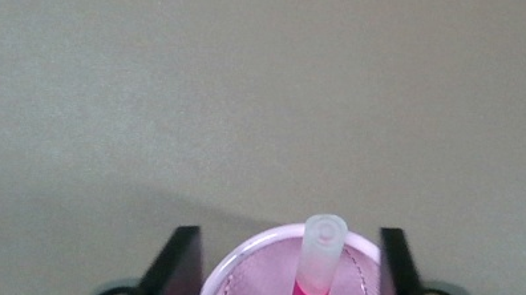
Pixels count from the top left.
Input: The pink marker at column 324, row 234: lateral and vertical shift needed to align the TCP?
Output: right by 1.2 cm / up by 0.6 cm
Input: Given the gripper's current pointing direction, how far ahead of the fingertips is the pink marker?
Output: approximately 1.7 cm
